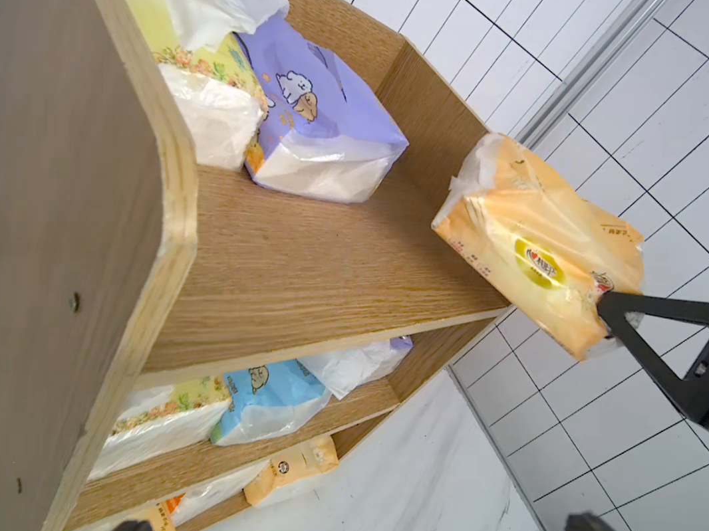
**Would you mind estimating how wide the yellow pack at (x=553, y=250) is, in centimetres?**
7.3cm

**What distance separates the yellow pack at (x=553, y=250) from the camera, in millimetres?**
260mm

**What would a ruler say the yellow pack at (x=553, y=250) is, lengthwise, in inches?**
4.1in

